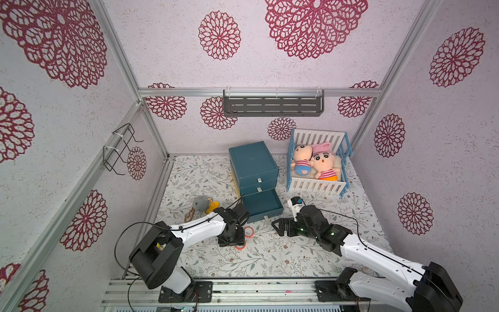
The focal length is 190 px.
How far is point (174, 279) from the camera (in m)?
0.562
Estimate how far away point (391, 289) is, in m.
0.518
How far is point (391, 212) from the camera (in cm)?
92.2
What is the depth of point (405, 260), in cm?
46.7
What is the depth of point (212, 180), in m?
1.116
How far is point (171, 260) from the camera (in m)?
0.450
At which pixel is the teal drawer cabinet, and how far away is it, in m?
(255, 170), 0.869 m
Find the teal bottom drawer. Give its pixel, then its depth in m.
(267, 200), 1.022 m
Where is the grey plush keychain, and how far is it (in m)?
(200, 203), 0.929 m
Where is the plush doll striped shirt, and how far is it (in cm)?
(322, 162), 100.7 cm
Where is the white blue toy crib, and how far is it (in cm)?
(340, 143), 110.3 cm
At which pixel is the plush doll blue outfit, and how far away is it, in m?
(302, 154), 1.047 m
